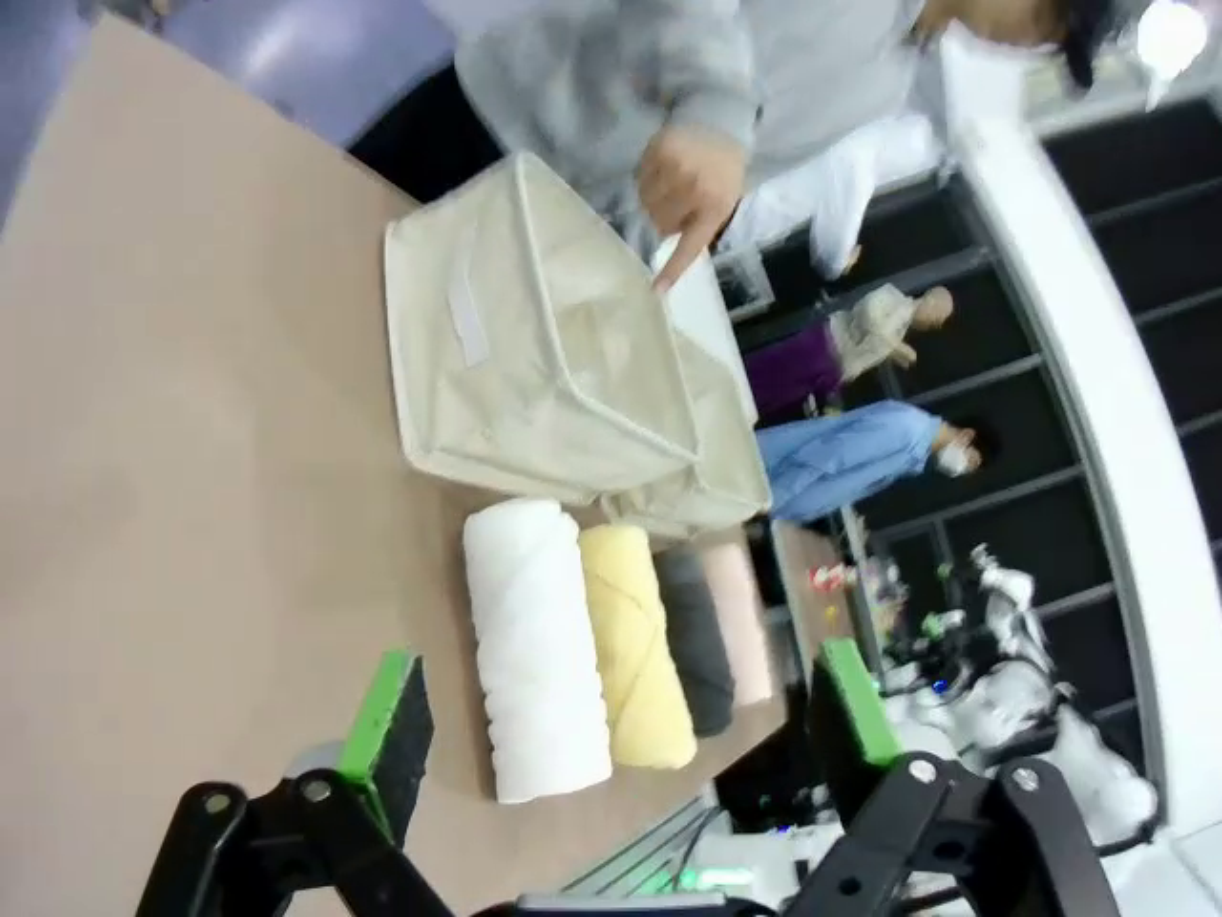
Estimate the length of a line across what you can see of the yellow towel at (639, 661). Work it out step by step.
Real size ≈ 21.5 cm
Edge pixels: (619, 525), (656, 767)
Apparent size = sqrt((656 - 619)^2 + (767 - 525)^2) = 245 px
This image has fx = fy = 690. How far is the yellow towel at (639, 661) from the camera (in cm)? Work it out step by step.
Depth = focal length * real size / apparent size = 690 * 21.5 / 245 = 60.6 cm
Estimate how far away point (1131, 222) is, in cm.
342.6
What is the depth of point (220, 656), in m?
0.297
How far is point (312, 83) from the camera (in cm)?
162.4
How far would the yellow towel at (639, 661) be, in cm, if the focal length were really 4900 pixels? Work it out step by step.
Depth = focal length * real size / apparent size = 4900 * 21.5 / 245 = 430.0 cm
